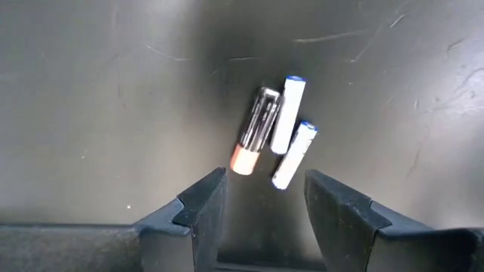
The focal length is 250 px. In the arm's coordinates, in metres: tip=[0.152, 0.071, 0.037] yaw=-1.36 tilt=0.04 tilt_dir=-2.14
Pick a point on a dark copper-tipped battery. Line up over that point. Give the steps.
Dark copper-tipped battery: pixel (268, 101)
Spot straight below the gripper: (261, 152)
Error right in the picture ≈ 0.003 m
Error up in the picture ≈ 0.028 m
Picture right, in the arm's axes = (cos(yaw), sin(yaw)) = (cos(-1.36), sin(-1.36)) = (0.209, -0.978)
Picture up, in the arm's axes = (-sin(yaw), cos(yaw)) = (0.978, 0.209)
Move = error right × picture right + error up × picture up = 0.003 × (0.209, -0.978) + 0.028 × (0.978, 0.209) = (0.028, 0.003) m
New position = tip + move = (0.152, 0.071) + (0.028, 0.003) = (0.180, 0.074) m
Distance to move = √(0.028² + 0.003²) = 0.028 m
Lined up to begin with (within 0.02 m)? 0.028 ≥ 0.02, so no
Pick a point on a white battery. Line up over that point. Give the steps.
White battery: pixel (306, 132)
Spot straight below the gripper: (261, 152)
Error right in the picture ≈ 0.025 m
Error up in the picture ≈ 0.011 m
Picture right, in the arm's axes = (cos(yaw), sin(yaw)) = (cos(-1.36), sin(-1.36)) = (0.209, -0.978)
Picture up, in the arm's axes = (-sin(yaw), cos(yaw)) = (0.978, 0.209)
Move = error right × picture right + error up × picture up = 0.025 × (0.209, -0.978) + 0.011 × (0.978, 0.209) = (0.016, -0.022) m
New position = tip + move = (0.152, 0.071) + (0.016, -0.022) = (0.168, 0.049) m
Distance to move = √(0.016² + (-0.022)²) = 0.027 m
Lined up to begin with (within 0.02 m)? 0.027 ≥ 0.02, so no
